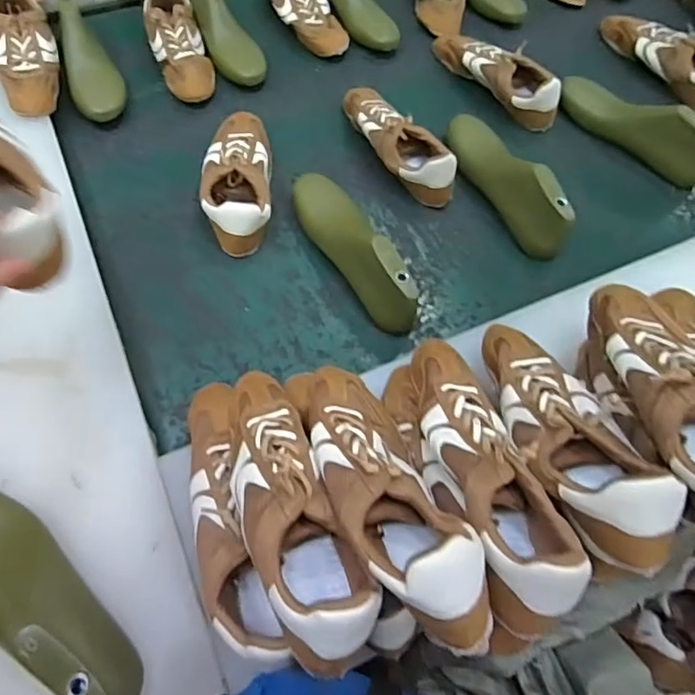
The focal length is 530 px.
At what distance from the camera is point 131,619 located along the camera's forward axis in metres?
0.498

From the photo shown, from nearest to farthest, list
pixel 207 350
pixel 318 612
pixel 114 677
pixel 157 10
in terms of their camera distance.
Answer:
1. pixel 318 612
2. pixel 114 677
3. pixel 207 350
4. pixel 157 10

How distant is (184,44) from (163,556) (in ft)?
2.529

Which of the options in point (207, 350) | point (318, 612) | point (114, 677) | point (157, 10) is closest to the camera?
point (318, 612)

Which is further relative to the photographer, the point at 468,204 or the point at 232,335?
the point at 468,204

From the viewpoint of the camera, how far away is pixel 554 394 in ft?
1.873

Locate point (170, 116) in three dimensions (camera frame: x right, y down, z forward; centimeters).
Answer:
(-29.6, -38.5, 80.4)

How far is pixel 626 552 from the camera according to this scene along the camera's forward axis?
501 mm

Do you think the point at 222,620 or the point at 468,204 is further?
the point at 468,204

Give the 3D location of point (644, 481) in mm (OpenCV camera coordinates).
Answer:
(229, 101, 481)

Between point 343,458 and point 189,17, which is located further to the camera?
point 189,17

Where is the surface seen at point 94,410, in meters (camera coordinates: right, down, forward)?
(-0.287, 0.069, 0.571)

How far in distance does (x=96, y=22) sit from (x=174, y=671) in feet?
3.313

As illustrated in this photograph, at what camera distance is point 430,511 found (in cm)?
45.2

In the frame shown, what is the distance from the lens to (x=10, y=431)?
541 millimetres

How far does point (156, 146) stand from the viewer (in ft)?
2.526

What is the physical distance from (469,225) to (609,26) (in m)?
0.588

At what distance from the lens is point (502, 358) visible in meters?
0.600

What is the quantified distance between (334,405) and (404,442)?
0.084m

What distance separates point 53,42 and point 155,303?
19.11 inches

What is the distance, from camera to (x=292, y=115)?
0.848 metres

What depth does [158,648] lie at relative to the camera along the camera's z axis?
496 millimetres

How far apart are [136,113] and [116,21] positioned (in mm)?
241
